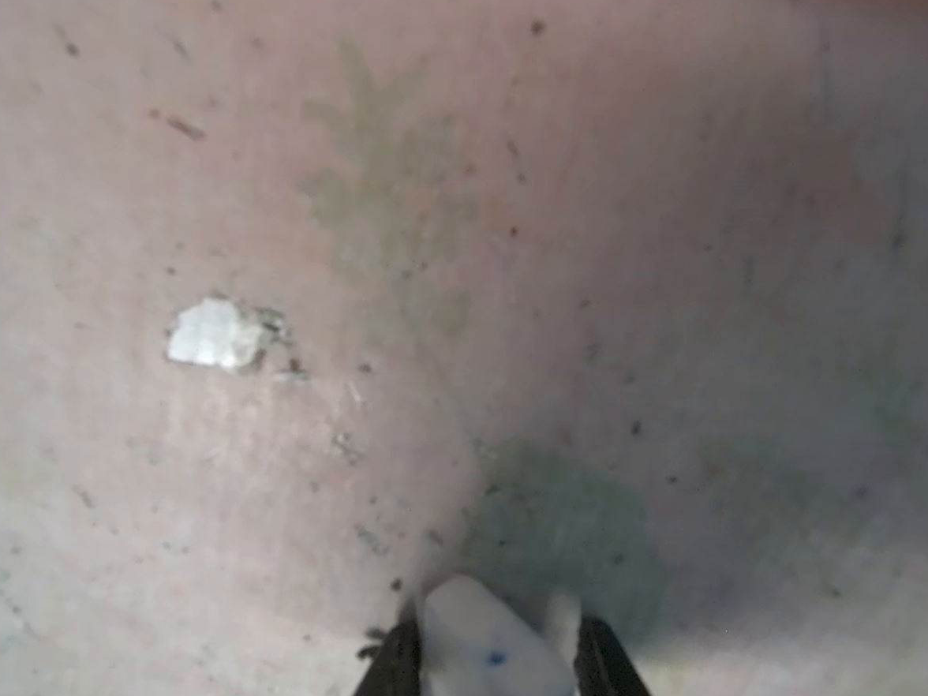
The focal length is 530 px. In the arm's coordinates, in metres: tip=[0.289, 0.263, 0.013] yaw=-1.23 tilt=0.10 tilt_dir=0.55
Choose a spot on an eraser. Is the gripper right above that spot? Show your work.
Eraser: at (495, 679)
Spot straight below the gripper: (489, 643)
Offset right in the image ≈ 0.001 m
Offset up in the image ≈ 0.009 m, ignoring height (the point only appears below the landing spot because of the viewpoint)
Image right, in the arm's axes = (cos(yaw), sin(yaw)) = (cos(-1.23), sin(-1.23)) = (0.334, -0.942)
Image up, in the arm's axes = (-sin(yaw), cos(yaw)) = (0.942, 0.334)
Move = offset right · image right + offset up · image up = 0.001 · (0.334, -0.942) + 0.009 · (0.942, 0.334) = (0.009, 0.002) m
Target = tip + move = (0.289, 0.263) + (0.009, 0.002) = (0.298, 0.265) m
Distance to move = √(0.009² + 0.002²) = 0.009 m
Lined up (within 0.02 m)? 0.009 < 0.02, so yes
